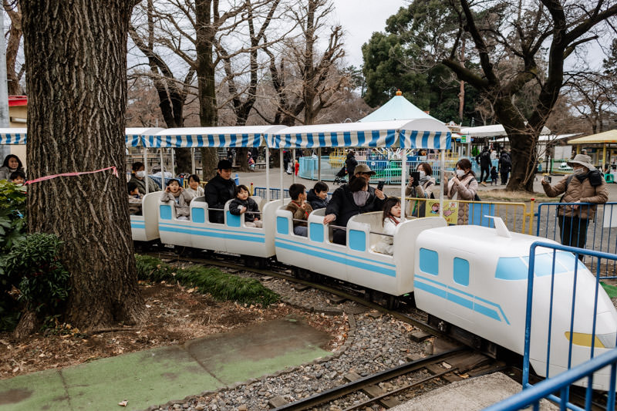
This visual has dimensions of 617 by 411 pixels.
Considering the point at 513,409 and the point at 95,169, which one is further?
the point at 95,169

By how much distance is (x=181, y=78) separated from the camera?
67.1ft

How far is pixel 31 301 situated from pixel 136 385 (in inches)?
78.7

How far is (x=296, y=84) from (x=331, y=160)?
6638 millimetres

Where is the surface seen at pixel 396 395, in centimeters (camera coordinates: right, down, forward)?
(84, 182, 452)

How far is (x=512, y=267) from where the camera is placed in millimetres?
4633

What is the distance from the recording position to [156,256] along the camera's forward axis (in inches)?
400

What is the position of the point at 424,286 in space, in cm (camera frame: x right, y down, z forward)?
(142, 99, 579)

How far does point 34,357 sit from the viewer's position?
16.9 feet

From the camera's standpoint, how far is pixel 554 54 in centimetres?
1745

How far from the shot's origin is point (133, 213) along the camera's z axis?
10.6m

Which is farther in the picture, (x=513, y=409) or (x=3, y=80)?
(x=3, y=80)

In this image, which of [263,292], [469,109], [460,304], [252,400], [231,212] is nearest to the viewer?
[252,400]

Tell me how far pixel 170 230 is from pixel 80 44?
16.9ft

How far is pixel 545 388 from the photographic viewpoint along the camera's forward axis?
174cm

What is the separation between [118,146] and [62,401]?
298cm

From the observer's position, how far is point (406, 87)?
45.1 m

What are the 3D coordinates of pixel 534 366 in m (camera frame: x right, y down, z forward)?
(2.09, 1.49, 4.36)

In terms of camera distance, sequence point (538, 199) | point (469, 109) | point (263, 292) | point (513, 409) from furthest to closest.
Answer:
1. point (469, 109)
2. point (538, 199)
3. point (263, 292)
4. point (513, 409)

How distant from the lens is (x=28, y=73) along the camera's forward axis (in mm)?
5547

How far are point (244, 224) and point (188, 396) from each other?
4.77 m

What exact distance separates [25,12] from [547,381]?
624 centimetres
